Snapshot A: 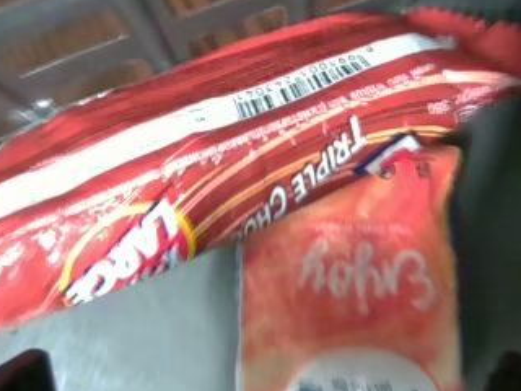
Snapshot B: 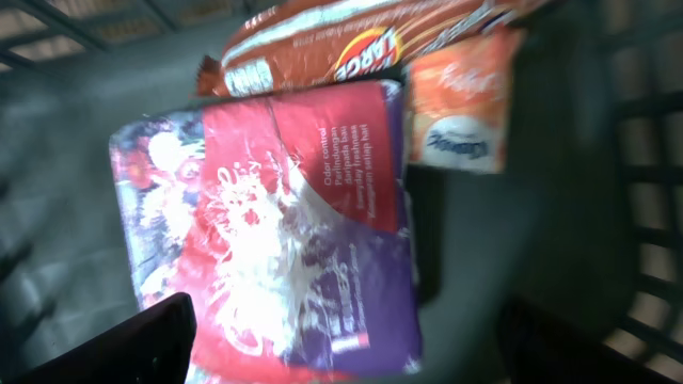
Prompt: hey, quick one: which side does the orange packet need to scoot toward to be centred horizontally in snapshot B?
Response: left

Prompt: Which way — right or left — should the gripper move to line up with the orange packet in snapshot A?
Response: right

